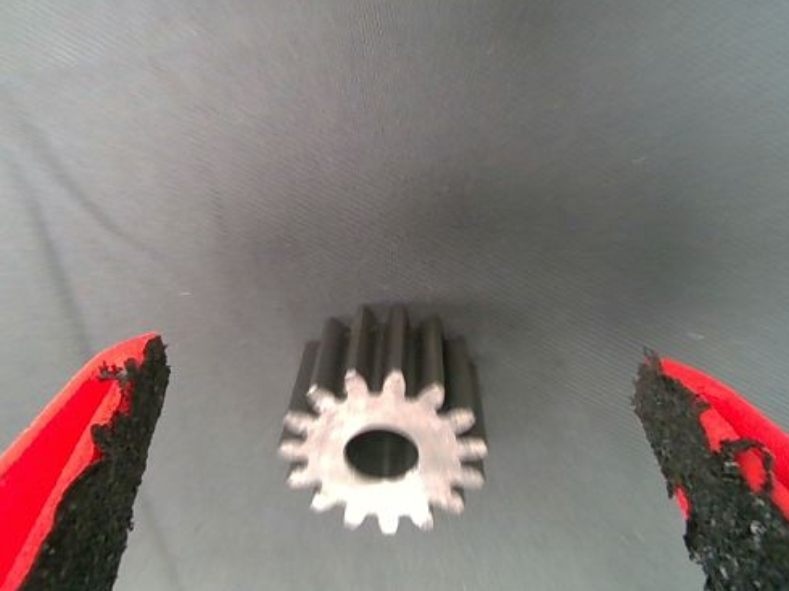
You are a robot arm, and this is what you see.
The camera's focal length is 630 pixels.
From the image, the width of the gear at (384, 419) is estimated at 3.9 centimetres.
The camera's distance to the gear at (384, 419) comes out to 12.7 centimetres.
